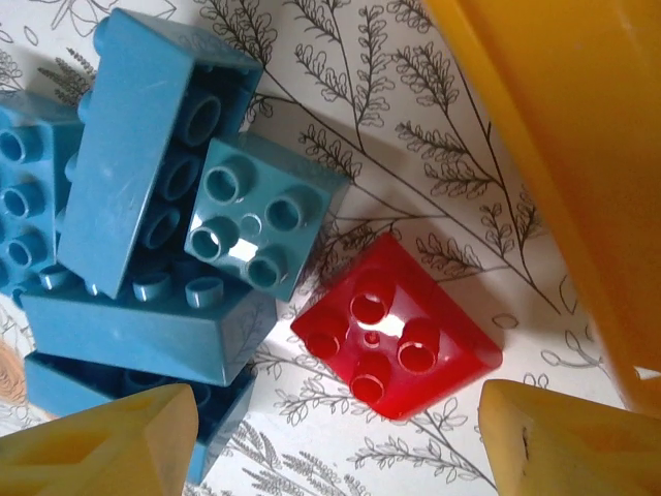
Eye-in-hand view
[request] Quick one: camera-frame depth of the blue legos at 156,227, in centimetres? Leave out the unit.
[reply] 10.8
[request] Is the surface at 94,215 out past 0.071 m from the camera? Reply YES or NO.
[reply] YES.
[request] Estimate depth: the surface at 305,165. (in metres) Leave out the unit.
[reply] 0.100
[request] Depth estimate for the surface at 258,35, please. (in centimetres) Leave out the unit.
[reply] 10.0
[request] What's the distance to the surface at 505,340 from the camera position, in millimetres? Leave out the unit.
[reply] 110
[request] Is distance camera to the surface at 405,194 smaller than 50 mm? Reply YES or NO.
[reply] NO.
